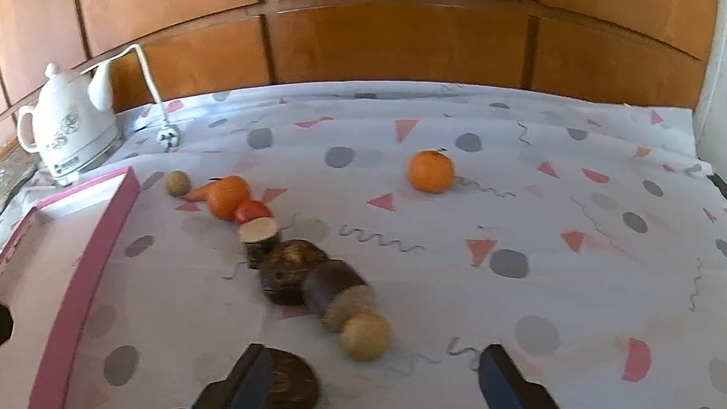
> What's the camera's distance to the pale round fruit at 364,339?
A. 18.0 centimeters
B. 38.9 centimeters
A. 18.0 centimeters
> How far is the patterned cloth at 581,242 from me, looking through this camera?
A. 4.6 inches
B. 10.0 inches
B. 10.0 inches
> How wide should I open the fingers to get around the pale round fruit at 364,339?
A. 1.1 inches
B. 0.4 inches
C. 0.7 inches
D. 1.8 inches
A. 1.1 inches
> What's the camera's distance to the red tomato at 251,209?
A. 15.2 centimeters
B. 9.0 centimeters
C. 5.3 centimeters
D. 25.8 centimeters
D. 25.8 centimeters
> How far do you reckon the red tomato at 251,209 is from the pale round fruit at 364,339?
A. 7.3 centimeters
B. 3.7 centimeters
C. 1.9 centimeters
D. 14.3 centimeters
D. 14.3 centimeters
